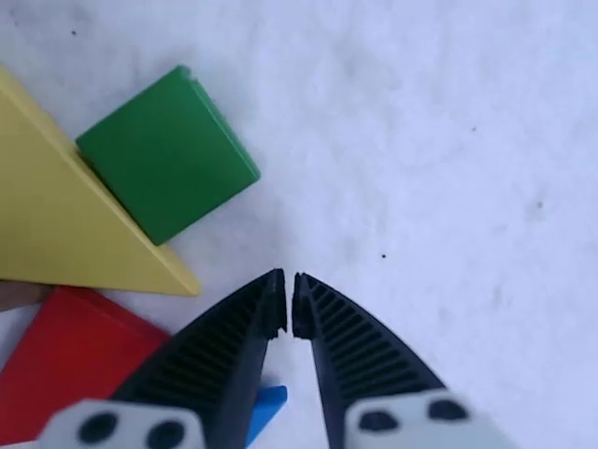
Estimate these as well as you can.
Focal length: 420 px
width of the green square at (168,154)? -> To fit around the green square at (168,154), the fingers should spread 0.037 m.
